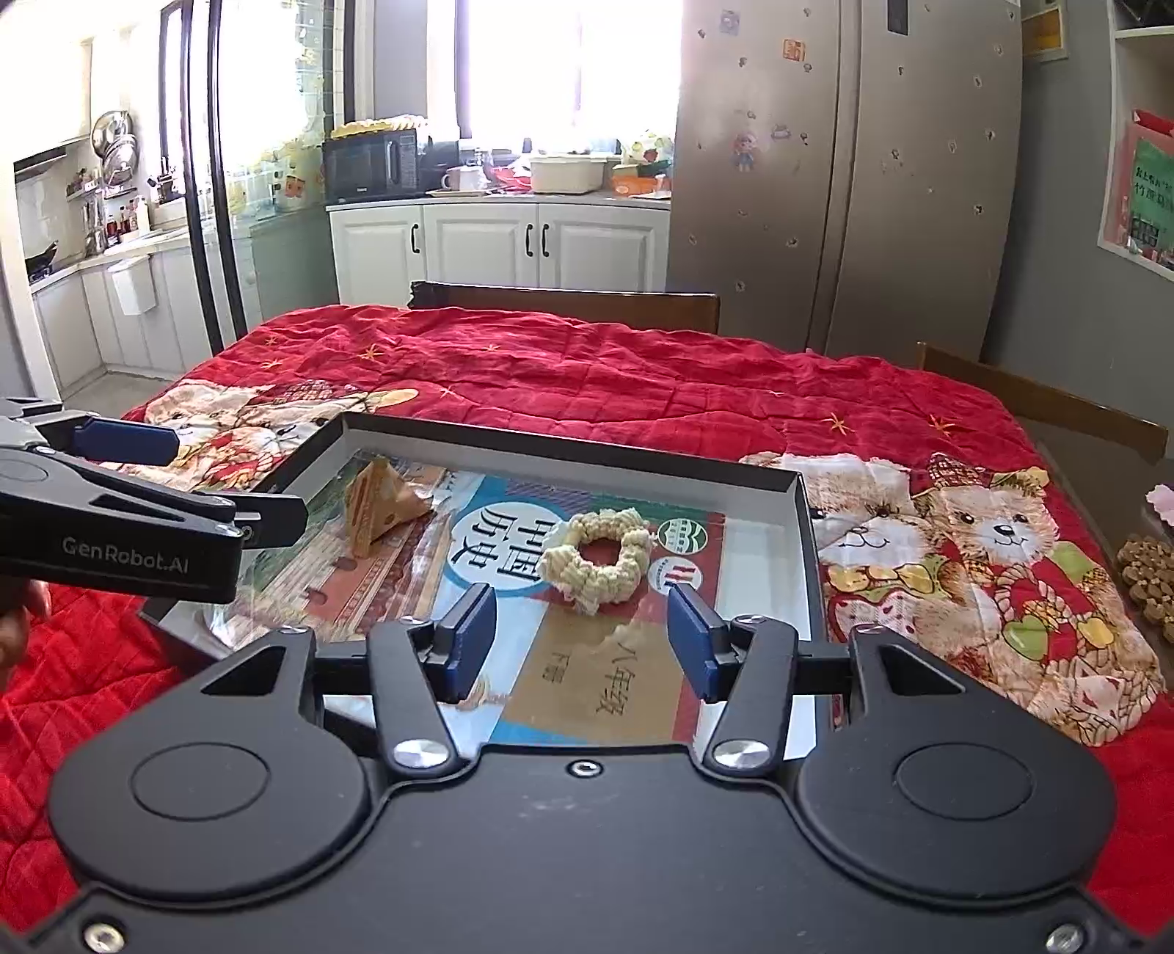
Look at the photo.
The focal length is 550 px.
The cream knitted scrunchie seen at column 577, row 577 is approximately 6 centimetres in width.
Straight-line distance, the red cloth seen at column 687, row 392 to the cream knitted scrunchie seen at column 577, row 577: 28 centimetres.
In this photo, of the red cloth seen at column 687, row 392 and the cream knitted scrunchie seen at column 577, row 577, the one closer to the camera is the cream knitted scrunchie.
